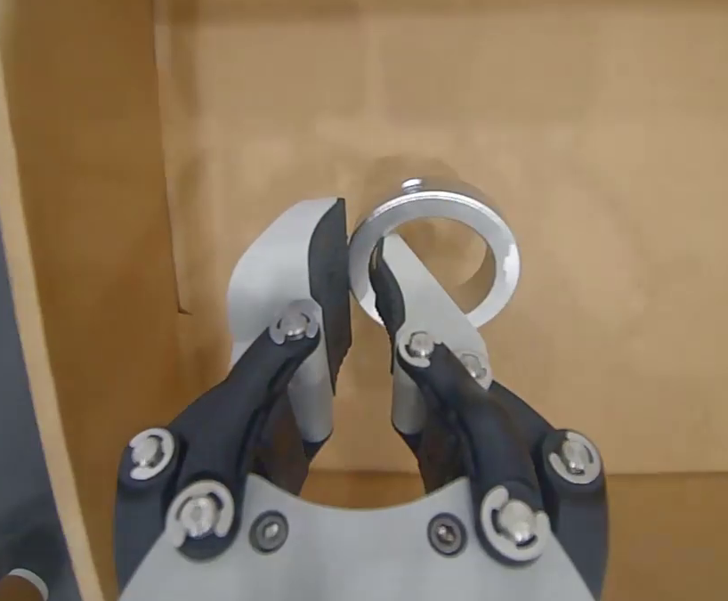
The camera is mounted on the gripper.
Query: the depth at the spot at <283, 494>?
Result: About 7.1 cm.
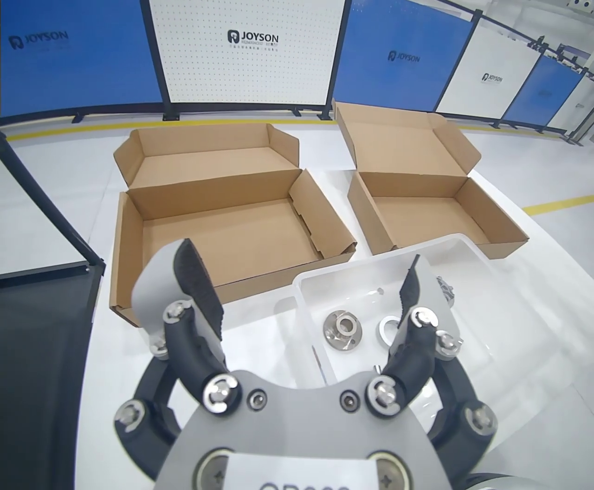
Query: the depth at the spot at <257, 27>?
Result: About 129.6 cm.
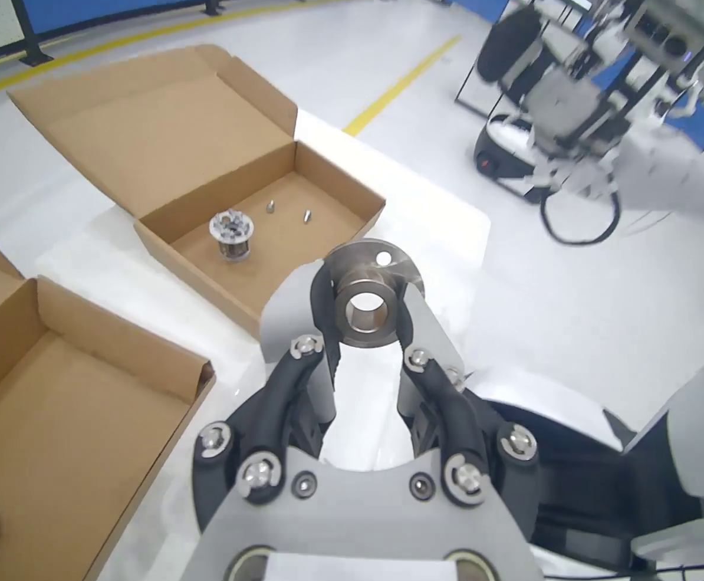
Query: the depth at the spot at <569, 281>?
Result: About 160.9 cm.
